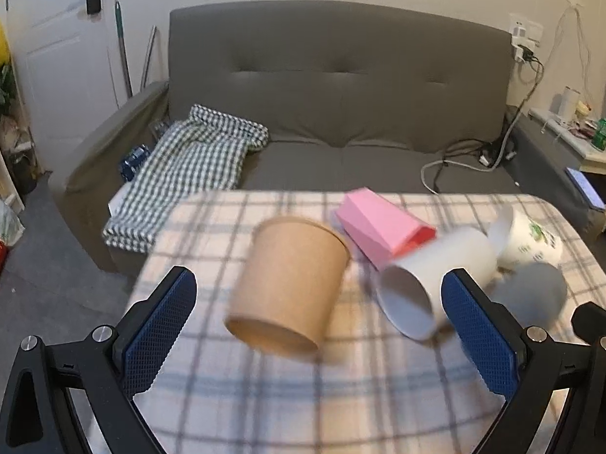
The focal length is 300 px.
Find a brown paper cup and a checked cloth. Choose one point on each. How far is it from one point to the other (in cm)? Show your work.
Brown paper cup: at (284, 297), depth ≈ 18.6 cm
Checked cloth: at (202, 151), depth ≈ 75.6 cm
Gap across the image ≈ 32.4 cm
Depth gap = 75.6 - 18.6 = 57.0 cm
Distance = √(gap across the image² + depth gap²) = √(32.4² + 57.0²) = 65.6 cm
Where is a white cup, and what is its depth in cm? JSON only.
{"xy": [520, 241], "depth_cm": 25.7}
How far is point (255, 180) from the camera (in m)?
0.770
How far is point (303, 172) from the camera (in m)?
0.810
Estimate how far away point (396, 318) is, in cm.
24.6
